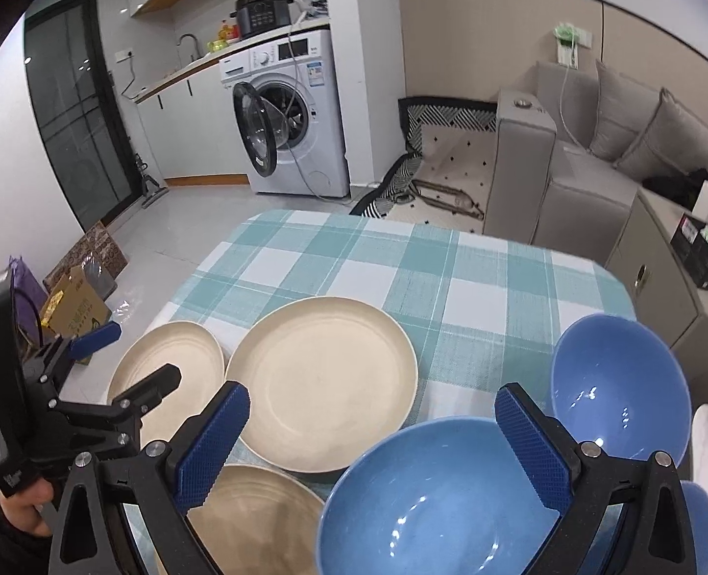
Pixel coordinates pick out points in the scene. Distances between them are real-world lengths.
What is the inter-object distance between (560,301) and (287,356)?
35.1 cm

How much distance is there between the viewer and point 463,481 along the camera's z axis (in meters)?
0.187

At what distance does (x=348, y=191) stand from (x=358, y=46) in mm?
714

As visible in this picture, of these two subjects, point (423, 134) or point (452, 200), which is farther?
point (423, 134)

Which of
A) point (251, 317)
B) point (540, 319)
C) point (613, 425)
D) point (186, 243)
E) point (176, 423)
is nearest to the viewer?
point (613, 425)

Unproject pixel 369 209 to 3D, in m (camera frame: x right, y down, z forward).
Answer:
(0.067, -0.355, 1.336)

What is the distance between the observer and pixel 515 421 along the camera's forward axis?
0.284 feet

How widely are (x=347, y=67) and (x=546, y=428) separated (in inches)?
51.23

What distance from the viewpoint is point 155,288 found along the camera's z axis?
3.998 ft

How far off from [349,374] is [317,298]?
0.097 metres

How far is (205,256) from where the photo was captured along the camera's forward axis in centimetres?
132.0

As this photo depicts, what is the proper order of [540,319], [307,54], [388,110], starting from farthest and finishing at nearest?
[388,110] > [307,54] > [540,319]

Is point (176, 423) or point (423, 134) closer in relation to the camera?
point (176, 423)

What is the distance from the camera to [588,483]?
0.147 ft

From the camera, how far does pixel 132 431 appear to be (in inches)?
4.39

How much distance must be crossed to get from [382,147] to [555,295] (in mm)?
1202

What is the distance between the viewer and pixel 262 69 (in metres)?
1.041

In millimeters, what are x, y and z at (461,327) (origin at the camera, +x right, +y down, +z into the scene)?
(123, 45, 327)

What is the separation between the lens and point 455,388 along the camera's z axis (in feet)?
0.909

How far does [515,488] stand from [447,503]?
57 mm

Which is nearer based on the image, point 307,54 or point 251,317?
point 251,317

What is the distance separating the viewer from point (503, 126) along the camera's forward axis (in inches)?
27.63

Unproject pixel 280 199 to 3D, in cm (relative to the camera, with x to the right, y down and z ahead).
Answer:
(-40.9, -48.4, 157.4)
